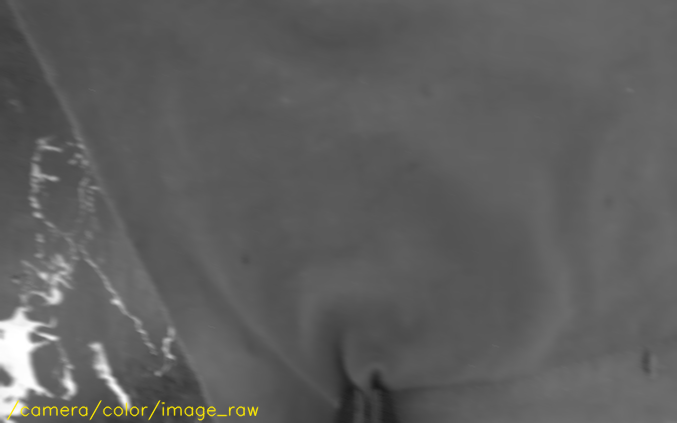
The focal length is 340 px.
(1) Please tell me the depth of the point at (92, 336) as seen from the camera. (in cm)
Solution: 10.8 centimeters
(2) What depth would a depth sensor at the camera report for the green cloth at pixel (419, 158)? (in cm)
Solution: 8.3 centimeters
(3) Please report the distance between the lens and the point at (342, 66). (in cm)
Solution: 8.4 centimeters
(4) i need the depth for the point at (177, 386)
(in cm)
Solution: 10.6 centimeters
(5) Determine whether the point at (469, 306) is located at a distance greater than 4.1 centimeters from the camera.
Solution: yes
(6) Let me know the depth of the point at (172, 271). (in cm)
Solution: 9.8 centimeters
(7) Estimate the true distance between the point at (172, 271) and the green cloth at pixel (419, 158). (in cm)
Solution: 7.3 centimeters
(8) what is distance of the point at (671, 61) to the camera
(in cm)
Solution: 7.0 centimeters
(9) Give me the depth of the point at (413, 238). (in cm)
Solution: 8.5 centimeters
